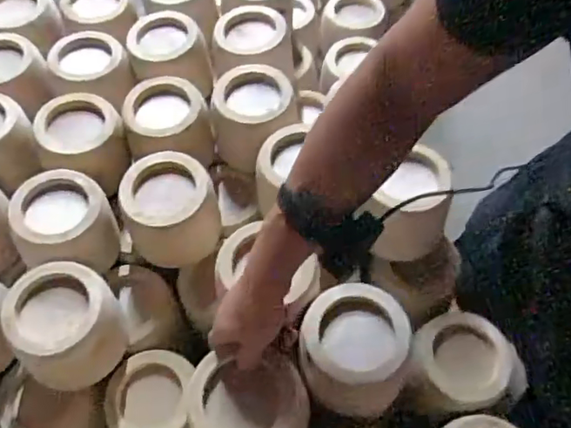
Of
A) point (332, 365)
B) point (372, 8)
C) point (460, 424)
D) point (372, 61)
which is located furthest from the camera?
point (372, 8)

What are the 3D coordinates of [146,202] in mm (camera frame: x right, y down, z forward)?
(-187, -15, 751)

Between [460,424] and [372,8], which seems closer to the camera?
[460,424]

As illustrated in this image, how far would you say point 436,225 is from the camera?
80.8 centimetres

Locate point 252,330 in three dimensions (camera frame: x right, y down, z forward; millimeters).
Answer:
(-36, 127, 619)

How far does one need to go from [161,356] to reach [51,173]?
0.290 meters

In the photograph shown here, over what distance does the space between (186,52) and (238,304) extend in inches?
18.30

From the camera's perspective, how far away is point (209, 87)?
966 millimetres

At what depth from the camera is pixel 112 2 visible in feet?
3.114

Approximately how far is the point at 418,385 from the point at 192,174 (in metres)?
0.406

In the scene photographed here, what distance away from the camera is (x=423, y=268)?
823 mm

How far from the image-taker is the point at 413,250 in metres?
0.818

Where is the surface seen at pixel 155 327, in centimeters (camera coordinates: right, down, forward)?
(-18.9, 16.4, 81.6)

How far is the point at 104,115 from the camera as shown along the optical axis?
2.704ft

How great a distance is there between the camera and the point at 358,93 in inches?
19.68

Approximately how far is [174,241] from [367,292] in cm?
29.3

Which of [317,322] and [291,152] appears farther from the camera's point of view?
[291,152]

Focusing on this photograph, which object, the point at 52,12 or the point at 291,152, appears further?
the point at 52,12

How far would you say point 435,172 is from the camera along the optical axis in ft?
2.501

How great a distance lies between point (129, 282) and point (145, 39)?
391mm

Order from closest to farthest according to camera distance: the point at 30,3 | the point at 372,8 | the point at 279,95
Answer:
the point at 279,95, the point at 30,3, the point at 372,8

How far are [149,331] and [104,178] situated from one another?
0.238m

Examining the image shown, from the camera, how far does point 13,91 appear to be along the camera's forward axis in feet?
2.740
